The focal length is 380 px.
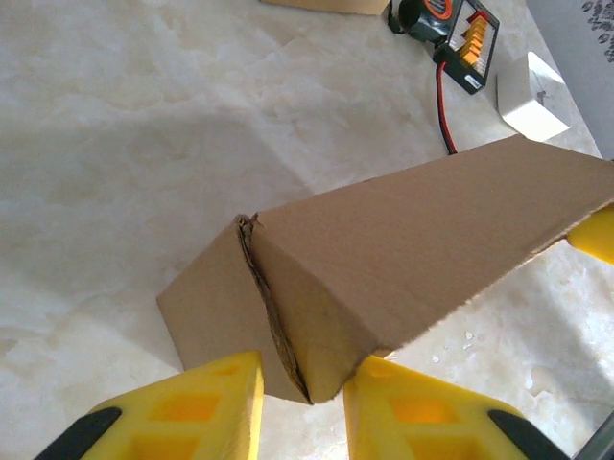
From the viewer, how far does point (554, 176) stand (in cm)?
15.6

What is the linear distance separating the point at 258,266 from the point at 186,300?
7.9 centimetres

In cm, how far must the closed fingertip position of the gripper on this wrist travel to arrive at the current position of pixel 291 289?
2.0

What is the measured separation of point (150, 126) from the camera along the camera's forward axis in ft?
0.832

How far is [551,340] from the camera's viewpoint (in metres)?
0.382

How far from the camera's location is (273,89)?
1.022ft

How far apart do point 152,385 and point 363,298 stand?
1.80 inches

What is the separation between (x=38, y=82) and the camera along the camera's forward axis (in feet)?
0.750

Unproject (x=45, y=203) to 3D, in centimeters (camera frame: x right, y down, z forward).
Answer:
(-14.5, -1.7, 21.2)

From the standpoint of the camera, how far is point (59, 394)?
7.48 inches

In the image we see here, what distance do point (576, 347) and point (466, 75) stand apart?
0.322 m

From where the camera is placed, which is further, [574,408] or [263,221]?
[574,408]

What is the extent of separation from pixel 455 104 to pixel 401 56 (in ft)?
0.273

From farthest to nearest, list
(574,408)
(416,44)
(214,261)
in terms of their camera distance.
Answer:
(416,44)
(574,408)
(214,261)

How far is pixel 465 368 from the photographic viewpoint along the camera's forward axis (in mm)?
319

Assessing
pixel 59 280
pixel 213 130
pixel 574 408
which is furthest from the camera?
pixel 574 408

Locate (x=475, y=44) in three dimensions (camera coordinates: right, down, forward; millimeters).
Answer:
(203, -219, 434)

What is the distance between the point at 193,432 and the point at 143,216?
19.9 cm

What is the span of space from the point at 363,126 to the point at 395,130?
4.0 centimetres

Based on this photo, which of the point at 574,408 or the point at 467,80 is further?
the point at 467,80

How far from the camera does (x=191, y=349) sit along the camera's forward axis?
0.191m

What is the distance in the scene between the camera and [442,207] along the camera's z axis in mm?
122

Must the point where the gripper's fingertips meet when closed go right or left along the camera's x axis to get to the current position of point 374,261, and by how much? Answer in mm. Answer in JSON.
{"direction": "right", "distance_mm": 18}

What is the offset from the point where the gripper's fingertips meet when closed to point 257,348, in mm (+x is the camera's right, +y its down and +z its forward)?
(-14, 2, 24)

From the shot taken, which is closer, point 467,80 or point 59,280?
point 59,280

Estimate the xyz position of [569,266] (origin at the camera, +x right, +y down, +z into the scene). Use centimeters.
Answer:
(31.4, 3.9, 43.6)

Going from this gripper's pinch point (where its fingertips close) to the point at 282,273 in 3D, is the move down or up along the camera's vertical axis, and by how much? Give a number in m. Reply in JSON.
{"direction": "up", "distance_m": 0.024}
